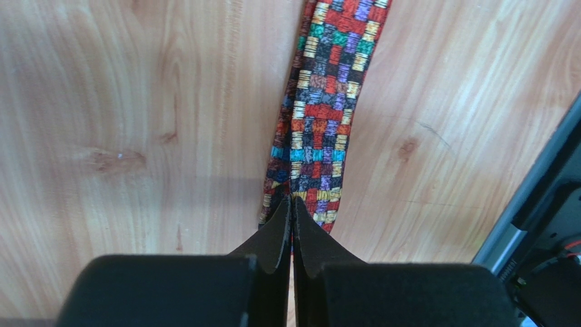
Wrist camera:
Q1. How big is the sideways gap from the hand to the fabric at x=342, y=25, and which way in mm?
A1. For the fabric: 23 millimeters right.

